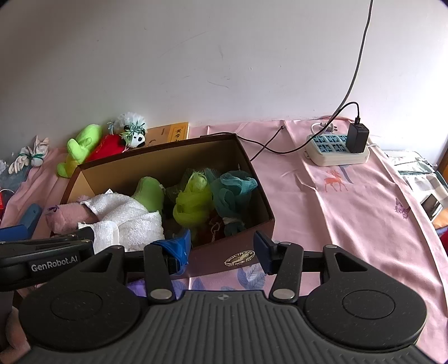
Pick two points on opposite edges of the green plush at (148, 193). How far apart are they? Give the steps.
Real span ≈ 5.7 cm
Edge pixels: (136, 187), (164, 201)
Span in pixels = sqrt((164 - 136)^2 + (201 - 187)^2) = 31 px
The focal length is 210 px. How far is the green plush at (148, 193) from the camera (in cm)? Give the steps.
Depth = focal length * real span / span in pixels = 210 * 5.7 / 31 = 38.6 cm
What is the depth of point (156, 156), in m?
0.377
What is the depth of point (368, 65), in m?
0.493
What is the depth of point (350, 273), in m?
0.060
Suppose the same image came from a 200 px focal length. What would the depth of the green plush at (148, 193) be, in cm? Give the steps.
Depth = focal length * real span / span in pixels = 200 * 5.7 / 31 = 36.8 cm
